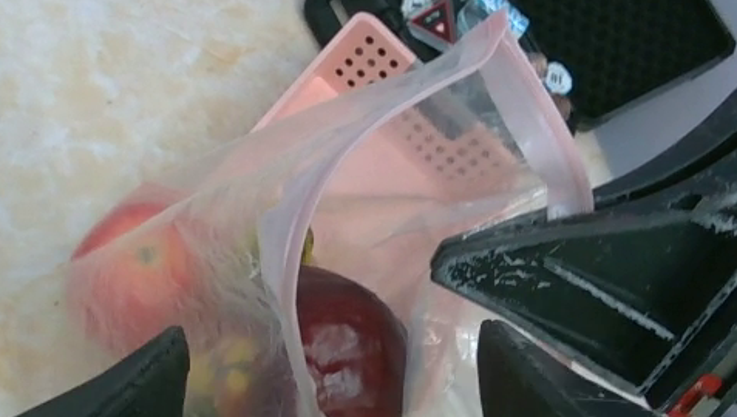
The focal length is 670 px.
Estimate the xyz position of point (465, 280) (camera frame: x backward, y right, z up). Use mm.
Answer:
(-224, 32, -24)

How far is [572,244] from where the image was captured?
0.216 metres

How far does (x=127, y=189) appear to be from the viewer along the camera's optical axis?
18.77 inches

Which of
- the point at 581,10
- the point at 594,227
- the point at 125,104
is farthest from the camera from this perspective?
the point at 581,10

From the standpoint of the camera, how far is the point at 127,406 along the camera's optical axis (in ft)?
0.310

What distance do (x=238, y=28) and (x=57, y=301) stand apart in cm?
30.7

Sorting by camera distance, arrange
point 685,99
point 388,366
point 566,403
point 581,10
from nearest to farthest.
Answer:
point 566,403 < point 388,366 < point 581,10 < point 685,99

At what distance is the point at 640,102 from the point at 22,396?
734 mm

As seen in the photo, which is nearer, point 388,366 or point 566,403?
point 566,403

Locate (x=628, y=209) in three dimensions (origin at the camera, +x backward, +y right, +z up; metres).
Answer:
(-0.214, 0.081, -0.001)

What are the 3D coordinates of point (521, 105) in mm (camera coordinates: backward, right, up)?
(-203, 45, 30)

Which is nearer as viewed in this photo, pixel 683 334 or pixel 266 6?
pixel 683 334

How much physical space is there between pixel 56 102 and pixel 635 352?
16.50 inches

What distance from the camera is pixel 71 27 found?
0.508m

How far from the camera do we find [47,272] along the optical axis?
41.8 cm

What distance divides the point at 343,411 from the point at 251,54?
0.442m

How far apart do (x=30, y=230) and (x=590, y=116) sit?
2.012 feet

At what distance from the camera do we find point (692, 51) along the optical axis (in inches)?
31.42

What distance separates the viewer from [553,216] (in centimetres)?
22.3

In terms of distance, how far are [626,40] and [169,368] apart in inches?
31.24

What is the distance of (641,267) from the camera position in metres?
0.216

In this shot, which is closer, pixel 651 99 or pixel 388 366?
pixel 388 366

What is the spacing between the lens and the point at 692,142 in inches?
9.03
